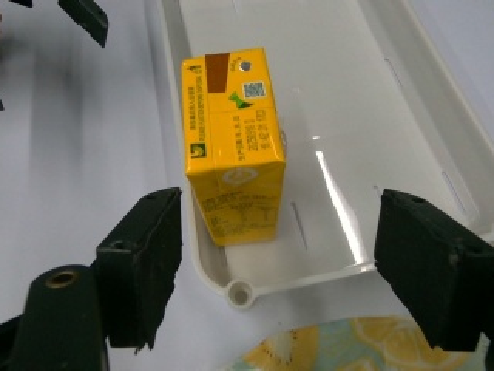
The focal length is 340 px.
The estimated depth of the yellow carton from the camera is 13.7 centimeters.
Edge to edge, the yellow carton spans 3.7 centimeters.
